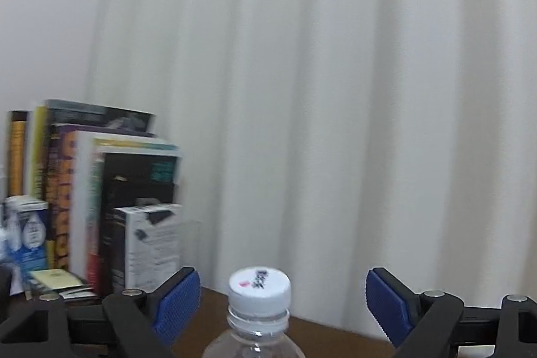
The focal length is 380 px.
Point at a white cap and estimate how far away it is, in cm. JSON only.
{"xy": [259, 290], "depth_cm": 17.2}
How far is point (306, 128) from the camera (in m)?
0.570
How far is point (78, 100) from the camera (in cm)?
78.9
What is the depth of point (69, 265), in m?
0.516
